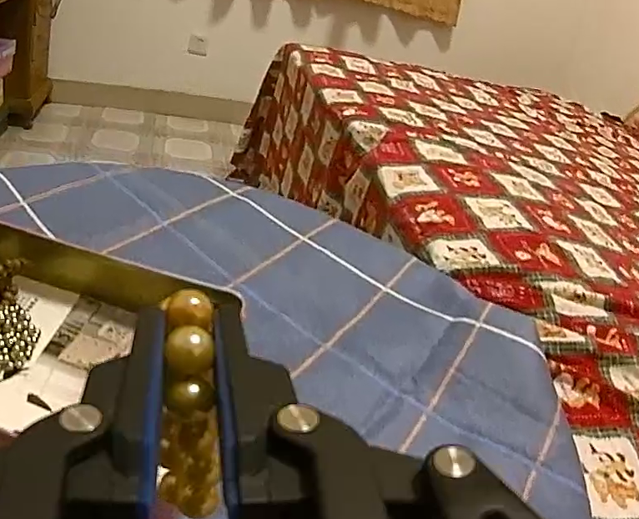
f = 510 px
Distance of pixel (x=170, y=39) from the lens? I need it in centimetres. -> 204 cm
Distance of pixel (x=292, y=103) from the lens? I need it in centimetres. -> 120 cm
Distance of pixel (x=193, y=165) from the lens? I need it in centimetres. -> 187 cm
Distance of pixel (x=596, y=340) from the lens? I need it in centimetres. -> 43 cm
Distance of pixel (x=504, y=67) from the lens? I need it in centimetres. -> 249 cm
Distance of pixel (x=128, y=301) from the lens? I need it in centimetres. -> 33 cm
